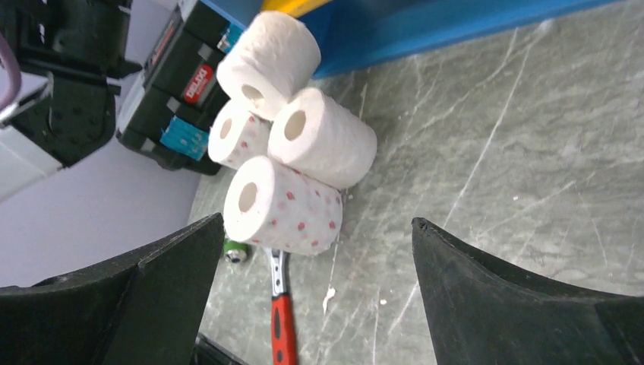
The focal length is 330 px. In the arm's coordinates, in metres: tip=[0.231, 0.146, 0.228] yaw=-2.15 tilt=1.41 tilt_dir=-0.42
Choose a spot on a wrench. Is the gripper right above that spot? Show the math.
Wrench: at (282, 326)
Spot straight below the gripper: (497, 283)
Gap right in the image ≈ -0.273 m
Gap up in the image ≈ -0.026 m
Image right, in the arm's axes = (cos(yaw), sin(yaw)) = (cos(-2.15), sin(-2.15)) = (-0.547, -0.837)
Image up, in the arm's axes = (-sin(yaw), cos(yaw)) = (0.837, -0.547)
Move = gap right × image right + gap up × image up = -0.273 × (-0.547, -0.837) + (-0.026) × (0.837, -0.547) = (0.128, 0.243) m
Target = tip + move = (0.231, 0.146) + (0.128, 0.243) = (0.359, 0.389) m
Distance to move = √(0.128² + 0.243²) = 0.275 m
Lined up (within 0.02 m)? 0.275 ≥ 0.02, so no
